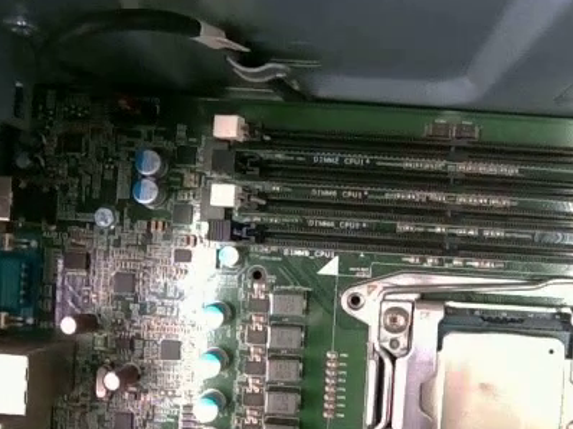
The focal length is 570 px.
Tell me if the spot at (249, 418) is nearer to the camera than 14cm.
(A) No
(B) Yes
A
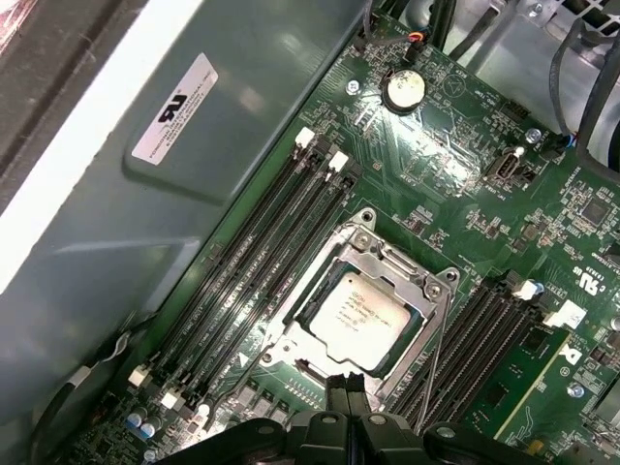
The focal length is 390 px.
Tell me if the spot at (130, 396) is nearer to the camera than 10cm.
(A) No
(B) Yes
A
